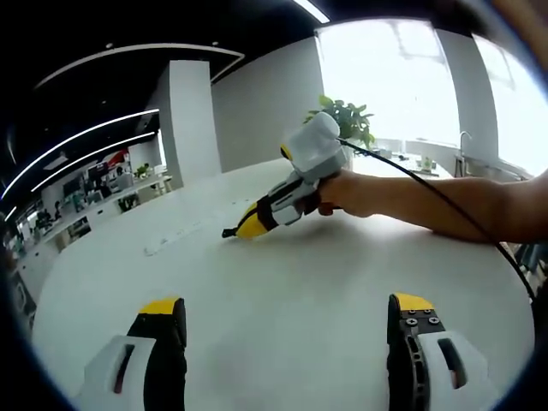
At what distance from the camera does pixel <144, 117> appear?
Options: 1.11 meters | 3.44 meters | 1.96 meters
3.44 meters

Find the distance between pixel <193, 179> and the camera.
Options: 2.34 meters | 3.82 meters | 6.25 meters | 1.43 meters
2.34 meters

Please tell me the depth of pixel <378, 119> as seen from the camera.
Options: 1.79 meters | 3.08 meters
1.79 meters

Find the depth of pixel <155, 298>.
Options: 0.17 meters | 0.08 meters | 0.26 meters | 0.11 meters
0.17 meters

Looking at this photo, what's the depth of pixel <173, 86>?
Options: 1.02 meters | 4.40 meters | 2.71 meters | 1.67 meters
1.67 meters

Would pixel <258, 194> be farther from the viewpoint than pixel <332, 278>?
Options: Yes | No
Yes

